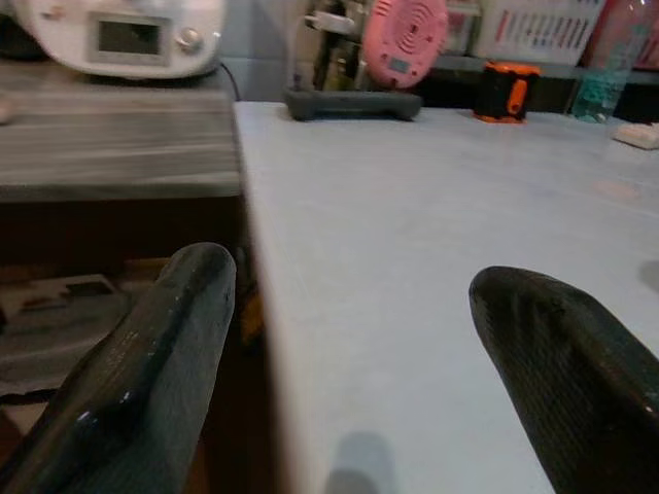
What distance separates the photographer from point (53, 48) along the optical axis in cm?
62.1

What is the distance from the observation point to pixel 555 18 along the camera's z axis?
2.354 ft

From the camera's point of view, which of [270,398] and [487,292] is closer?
[487,292]

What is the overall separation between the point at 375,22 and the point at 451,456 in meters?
0.612

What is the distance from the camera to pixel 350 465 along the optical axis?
154 mm

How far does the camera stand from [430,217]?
1.126 ft

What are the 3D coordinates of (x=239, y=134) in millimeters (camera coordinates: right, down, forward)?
(-115, -138, 510)

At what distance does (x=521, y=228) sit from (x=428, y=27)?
0.439 meters

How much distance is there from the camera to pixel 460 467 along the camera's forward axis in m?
0.155

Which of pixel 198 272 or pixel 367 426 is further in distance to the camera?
pixel 367 426

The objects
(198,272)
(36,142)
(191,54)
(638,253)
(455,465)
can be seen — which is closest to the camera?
(198,272)

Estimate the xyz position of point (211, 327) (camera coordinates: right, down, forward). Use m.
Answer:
(-0.025, 0.016, 0.084)

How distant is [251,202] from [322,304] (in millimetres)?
143

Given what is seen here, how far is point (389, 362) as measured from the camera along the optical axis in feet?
0.655

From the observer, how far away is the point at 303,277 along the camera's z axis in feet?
0.839

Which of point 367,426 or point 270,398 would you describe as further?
point 270,398

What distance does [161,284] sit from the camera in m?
0.078

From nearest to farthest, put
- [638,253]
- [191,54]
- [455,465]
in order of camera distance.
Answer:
[455,465] → [638,253] → [191,54]

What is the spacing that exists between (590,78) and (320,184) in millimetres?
653

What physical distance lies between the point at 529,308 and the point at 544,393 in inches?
0.62

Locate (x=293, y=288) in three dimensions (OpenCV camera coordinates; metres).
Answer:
(-0.023, 0.024, 0.246)

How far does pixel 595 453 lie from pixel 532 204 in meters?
0.362

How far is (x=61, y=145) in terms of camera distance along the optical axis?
0.410 m
